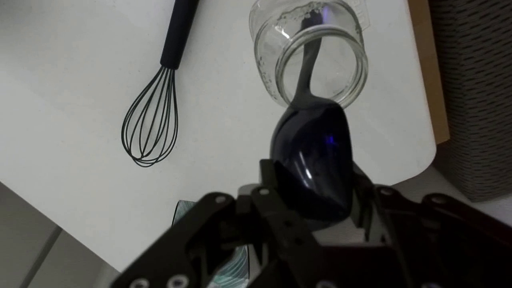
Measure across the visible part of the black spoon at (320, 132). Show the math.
Real span ≈ 4.2 cm
Edges: (271, 145), (348, 126)
Span in the image = √((348 − 271)² + (145 − 126)²) = 79 px
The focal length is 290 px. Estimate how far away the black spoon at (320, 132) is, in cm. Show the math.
Distance = focal length × real span ÷ span in the image = 290 × 4.2 ÷ 79 = 15.4 cm
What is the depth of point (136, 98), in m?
0.389
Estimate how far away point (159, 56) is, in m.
0.359
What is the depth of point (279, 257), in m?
0.086
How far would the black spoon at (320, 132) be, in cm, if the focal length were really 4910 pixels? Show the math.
Distance = focal length × real span ÷ span in the image = 4910 × 4.2 ÷ 79 = 261.0 cm
